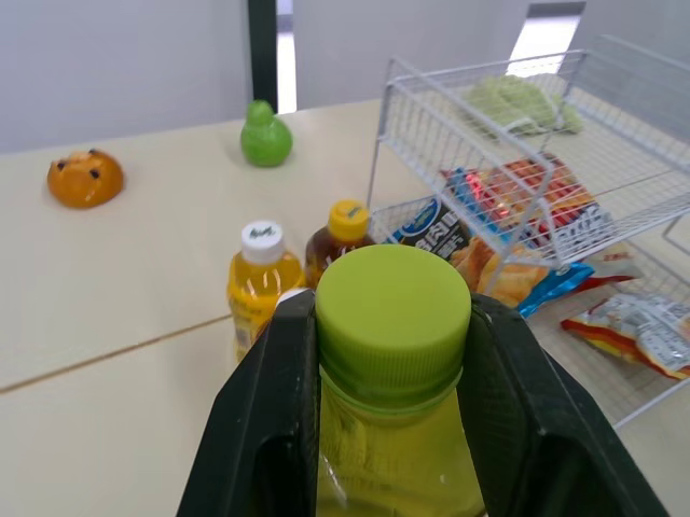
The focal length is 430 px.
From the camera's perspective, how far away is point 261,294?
30.2cm

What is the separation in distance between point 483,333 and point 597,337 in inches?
15.46

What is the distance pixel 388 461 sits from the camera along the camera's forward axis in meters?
0.088

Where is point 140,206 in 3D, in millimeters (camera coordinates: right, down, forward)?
(-259, -66, 528)

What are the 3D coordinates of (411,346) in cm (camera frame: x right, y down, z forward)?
(1.1, 1.5, 7.3)

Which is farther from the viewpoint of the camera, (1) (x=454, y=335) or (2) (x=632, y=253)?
(2) (x=632, y=253)

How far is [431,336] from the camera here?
0.244 feet

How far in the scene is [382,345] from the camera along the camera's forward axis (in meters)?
0.073

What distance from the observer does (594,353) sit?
42.7 cm

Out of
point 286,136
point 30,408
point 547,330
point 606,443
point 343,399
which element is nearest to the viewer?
point 606,443

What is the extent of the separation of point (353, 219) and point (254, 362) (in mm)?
253

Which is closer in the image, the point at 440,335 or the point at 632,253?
the point at 440,335

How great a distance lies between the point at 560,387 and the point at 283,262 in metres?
0.258

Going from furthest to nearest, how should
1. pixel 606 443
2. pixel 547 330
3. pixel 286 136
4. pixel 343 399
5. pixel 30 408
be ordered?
1. pixel 286 136
2. pixel 547 330
3. pixel 30 408
4. pixel 343 399
5. pixel 606 443

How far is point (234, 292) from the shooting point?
1.009ft

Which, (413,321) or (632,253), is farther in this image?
(632,253)

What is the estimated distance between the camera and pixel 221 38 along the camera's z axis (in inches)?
30.07

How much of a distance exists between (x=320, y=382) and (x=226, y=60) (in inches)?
33.11

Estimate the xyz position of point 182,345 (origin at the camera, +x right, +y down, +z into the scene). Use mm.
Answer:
(-155, 82, 397)

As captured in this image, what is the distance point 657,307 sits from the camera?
0.418m

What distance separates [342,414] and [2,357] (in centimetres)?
42.1

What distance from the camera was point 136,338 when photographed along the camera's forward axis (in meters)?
0.396
